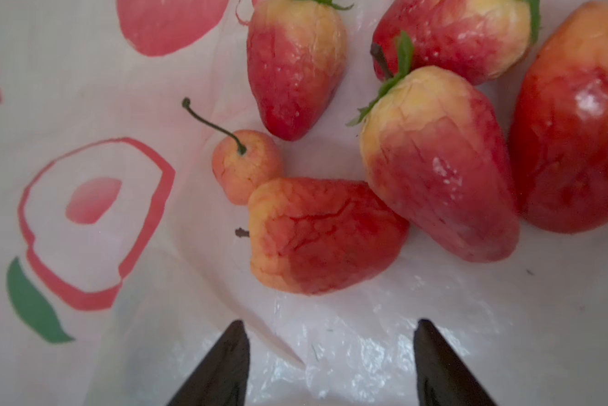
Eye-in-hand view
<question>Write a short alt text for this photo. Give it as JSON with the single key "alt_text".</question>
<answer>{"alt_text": "Red and yellow fruits, some of them strawberry-shaped, on a pale plastic sheet with a red fruit print, with two dark gripper tips at the bottom edge."}</answer>
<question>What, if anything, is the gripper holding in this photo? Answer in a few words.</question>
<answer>Nothing</answer>
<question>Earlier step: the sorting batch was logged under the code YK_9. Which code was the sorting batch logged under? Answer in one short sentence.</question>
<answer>The sorting batch was logged under the code YK_9.</answer>
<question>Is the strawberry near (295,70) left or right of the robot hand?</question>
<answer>Left.</answer>
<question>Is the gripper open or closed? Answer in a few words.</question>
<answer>Open</answer>
